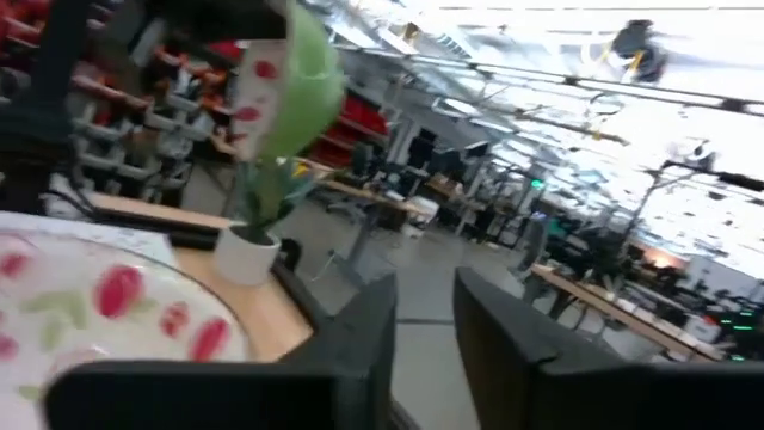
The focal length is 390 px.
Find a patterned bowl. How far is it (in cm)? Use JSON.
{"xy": [99, 305], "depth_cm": 15.5}
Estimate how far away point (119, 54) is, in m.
0.227
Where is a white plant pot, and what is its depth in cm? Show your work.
Pixel: (245, 258)
Edge pixels: (215, 247), (271, 264)
Apparent size = √((271 - 215)² + (264 - 247)²) = 59 px
Real size ≈ 9.3 cm
Distance from the camera = focal length · real size / apparent size = 390 · 9.3 / 59 = 61.5 cm
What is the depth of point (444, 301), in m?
3.582
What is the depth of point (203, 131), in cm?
210.4
